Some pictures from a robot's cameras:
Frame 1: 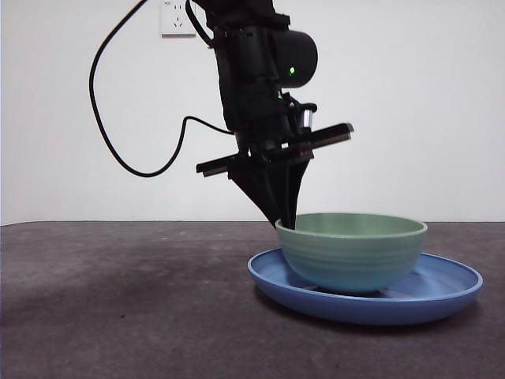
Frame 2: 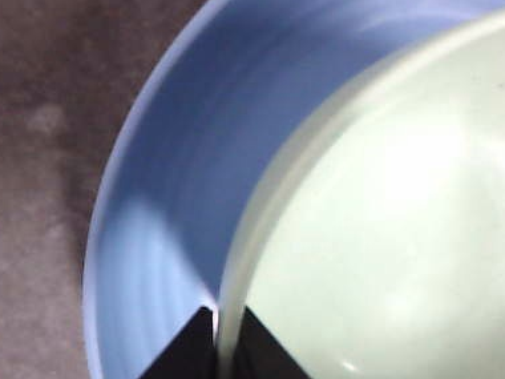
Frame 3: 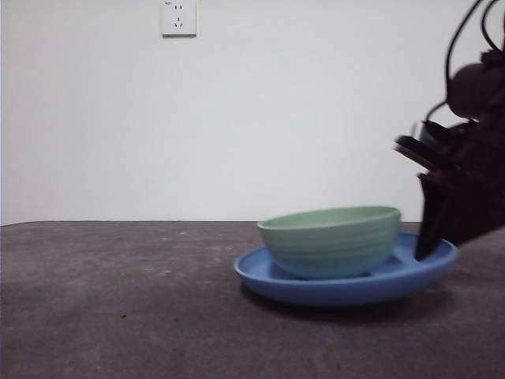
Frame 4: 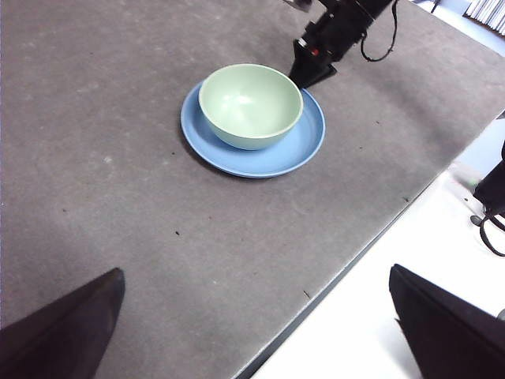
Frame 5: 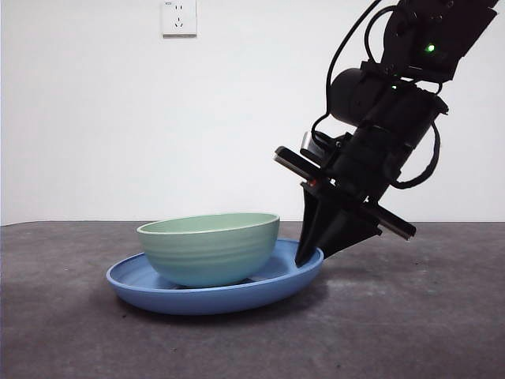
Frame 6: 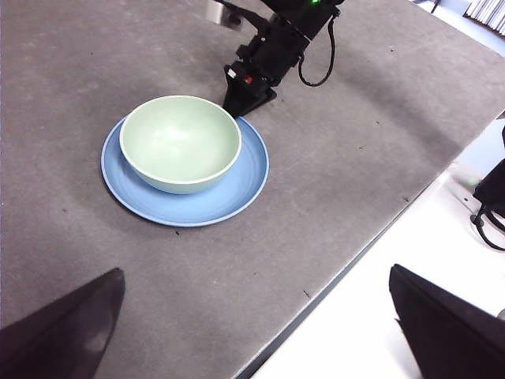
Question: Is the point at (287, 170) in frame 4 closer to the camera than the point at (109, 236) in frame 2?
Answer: nope

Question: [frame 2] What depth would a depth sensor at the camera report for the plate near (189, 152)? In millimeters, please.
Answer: about 156 millimetres

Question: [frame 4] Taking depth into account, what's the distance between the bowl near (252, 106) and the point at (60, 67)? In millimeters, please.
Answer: about 289 millimetres

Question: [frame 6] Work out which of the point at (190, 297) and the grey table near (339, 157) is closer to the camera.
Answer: the point at (190, 297)

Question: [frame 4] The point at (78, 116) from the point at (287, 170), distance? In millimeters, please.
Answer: about 287 millimetres

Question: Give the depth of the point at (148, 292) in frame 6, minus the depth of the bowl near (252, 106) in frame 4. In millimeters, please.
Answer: -180 millimetres

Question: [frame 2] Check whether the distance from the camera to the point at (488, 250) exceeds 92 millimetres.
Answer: yep

